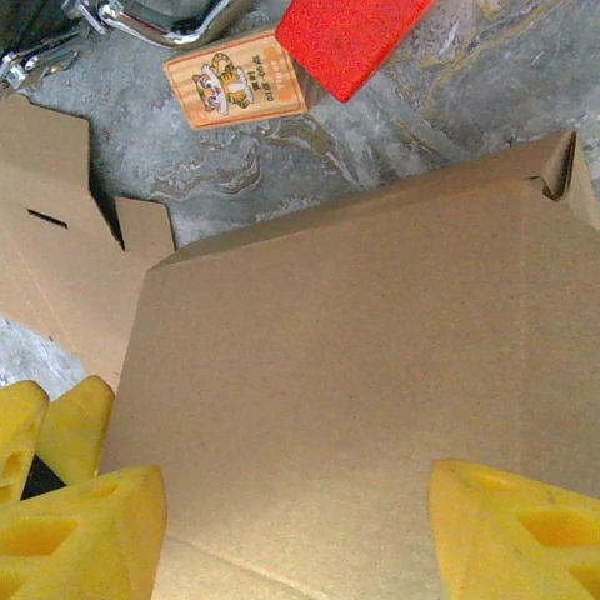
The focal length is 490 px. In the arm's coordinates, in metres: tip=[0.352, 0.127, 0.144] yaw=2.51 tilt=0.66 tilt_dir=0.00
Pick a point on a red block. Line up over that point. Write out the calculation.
Red block: at (341, 40)
Going straight down, the gripper lands at: (439, 253)
Offset right in the picture ≈ -0.045 m
Offset up in the picture ≈ 0.044 m
Picture right, in the arm's axes = (cos(yaw), sin(yaw)) = (cos(2.51), sin(2.51)) = (-0.807, 0.590)
Picture up, in the arm's axes = (-sin(yaw), cos(yaw)) = (-0.590, -0.807)
Move = offset right × picture right + offset up × picture up = -0.045 × (-0.807, 0.590) + 0.044 × (-0.590, -0.807) = (0.010, -0.062) m
New position = tip + move = (0.352, 0.127) + (0.010, -0.062) = (0.362, 0.065) m
Length of the move = √(0.010² + (-0.062)²) = 0.063 m
Lined up before the move (within 0.02 m)? 0.063 ≥ 0.02, so no
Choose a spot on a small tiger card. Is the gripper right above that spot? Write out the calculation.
Small tiger card: at (241, 80)
Going straight down, the gripper lands at: (439, 253)
Offset right in the picture ≈ -0.091 m
Offset up in the picture ≈ 0.019 m
Picture right, in the arm's axes = (cos(yaw), sin(yaw)) = (cos(2.51), sin(2.51)) = (-0.807, 0.590)
Picture up, in the arm's axes = (-sin(yaw), cos(yaw)) = (-0.590, -0.807)
Move = offset right × picture right + offset up × picture up = -0.091 × (-0.807, 0.590) + 0.019 × (-0.590, -0.807) = (0.062, -0.069) m
New position = tip + move = (0.352, 0.127) + (0.062, -0.069) = (0.414, 0.058) m
Length of the move = √(0.062² + (-0.069)²) = 0.093 m
Lined up (within 0.02 m)? 0.093 ≥ 0.02, so no
